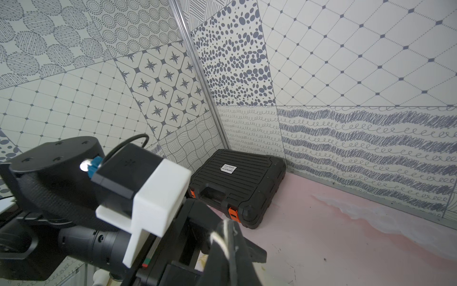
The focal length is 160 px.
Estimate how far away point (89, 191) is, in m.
0.143
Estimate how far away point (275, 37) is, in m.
0.472
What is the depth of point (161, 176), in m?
0.088
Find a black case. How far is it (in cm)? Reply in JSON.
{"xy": [243, 184], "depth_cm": 58.7}
